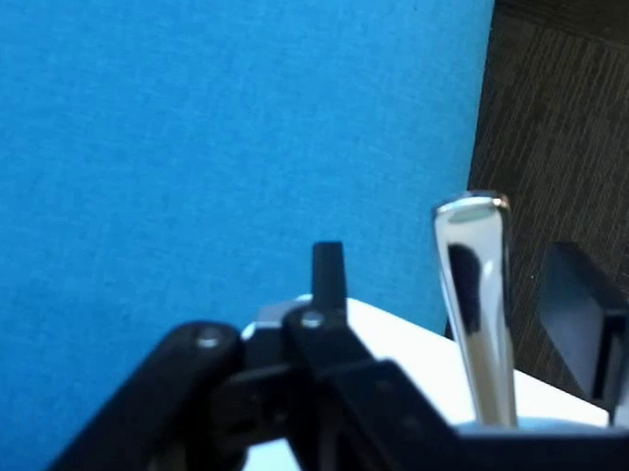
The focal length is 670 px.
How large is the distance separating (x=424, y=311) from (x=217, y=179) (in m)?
0.16

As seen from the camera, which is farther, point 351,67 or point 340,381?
point 351,67

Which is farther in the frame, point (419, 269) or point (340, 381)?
point (419, 269)

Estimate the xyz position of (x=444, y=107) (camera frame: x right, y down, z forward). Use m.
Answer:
(0.092, -0.091, 0.468)

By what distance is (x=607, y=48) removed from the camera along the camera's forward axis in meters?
0.95

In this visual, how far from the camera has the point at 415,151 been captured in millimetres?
447

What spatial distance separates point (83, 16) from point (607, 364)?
1.467 ft

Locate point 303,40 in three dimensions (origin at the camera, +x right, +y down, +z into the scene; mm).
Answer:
(-8, -136, 458)

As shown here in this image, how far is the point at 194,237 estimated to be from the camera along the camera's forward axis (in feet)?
1.39

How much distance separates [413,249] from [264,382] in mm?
315

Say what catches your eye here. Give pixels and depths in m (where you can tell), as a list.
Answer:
- shiny spoon [489, 322]
- blue sofa [142, 104]: 0.451 m

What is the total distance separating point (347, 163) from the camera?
43.5 cm

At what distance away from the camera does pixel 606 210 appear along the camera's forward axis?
2.900 ft

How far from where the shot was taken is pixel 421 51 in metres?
0.47

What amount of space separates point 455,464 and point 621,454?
0.093 ft

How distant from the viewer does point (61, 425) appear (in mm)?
401

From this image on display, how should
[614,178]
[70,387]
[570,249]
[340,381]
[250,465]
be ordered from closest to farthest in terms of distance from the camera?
[340,381] → [570,249] → [250,465] → [70,387] → [614,178]

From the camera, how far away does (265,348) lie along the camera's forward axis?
0.405 ft
